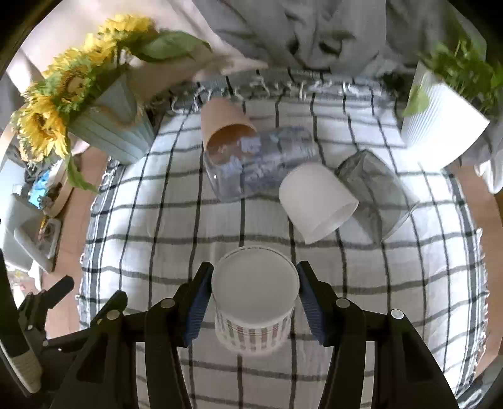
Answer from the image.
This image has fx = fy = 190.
depth of the checked cup near (254,299)
Report lengths in centimetres. Round it. Answer: 10 cm
For a 10 cm opening, is the white cup near (317,203) narrow enough? Yes or no? Answer: Yes
Please report the distance between the lens and the cloth. Report lengths in centimetres. Round it. Answer: 25 cm
Measure the straight-line distance from the checked cup near (254,299) to the white cup near (317,203). Report lengths in centimetres. Round it. Answer: 10 cm
